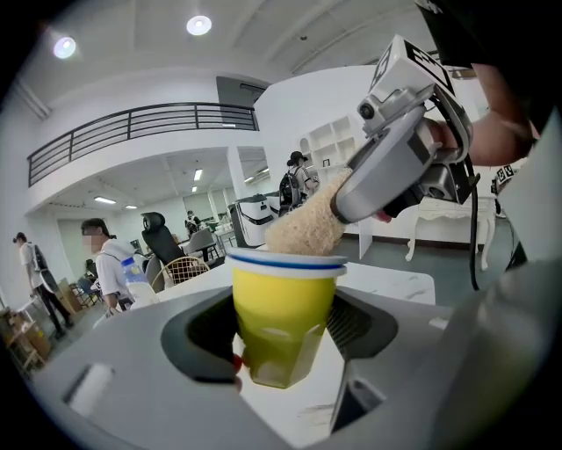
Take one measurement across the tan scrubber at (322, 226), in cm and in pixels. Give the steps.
Actual size: about 3.5 cm
Endpoints: (305, 204), (336, 243)
Size in pixels = sqrt((336 - 305)^2 + (243 - 204)^2) = 50 px
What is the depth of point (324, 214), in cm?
8.5
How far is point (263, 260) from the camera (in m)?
0.063
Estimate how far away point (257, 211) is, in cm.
218.8
